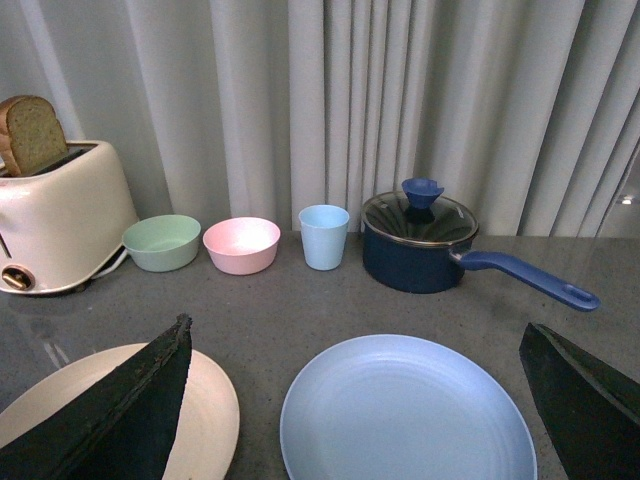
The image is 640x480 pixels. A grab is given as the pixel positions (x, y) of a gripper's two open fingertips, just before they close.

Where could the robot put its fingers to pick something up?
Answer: [[296, 242], [352, 242]]

